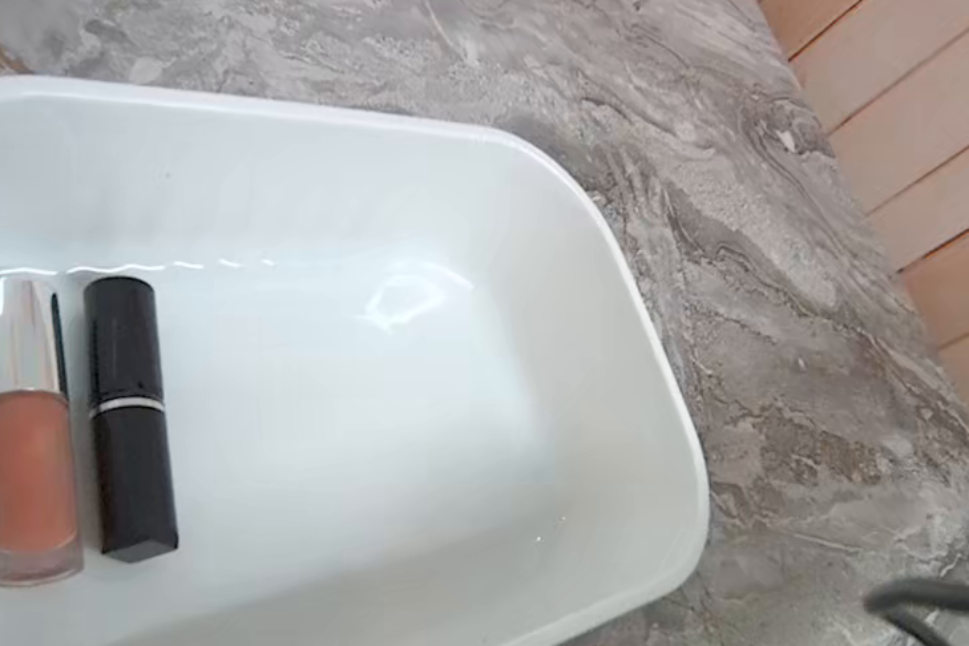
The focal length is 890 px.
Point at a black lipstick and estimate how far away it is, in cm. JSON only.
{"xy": [128, 420], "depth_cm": 24.0}
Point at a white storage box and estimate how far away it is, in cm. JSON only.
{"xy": [673, 448], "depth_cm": 31.5}
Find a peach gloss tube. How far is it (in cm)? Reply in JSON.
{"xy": [27, 448], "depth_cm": 22.3}
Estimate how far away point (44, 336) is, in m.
0.242
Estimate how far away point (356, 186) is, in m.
0.300
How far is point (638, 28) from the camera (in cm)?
55.6
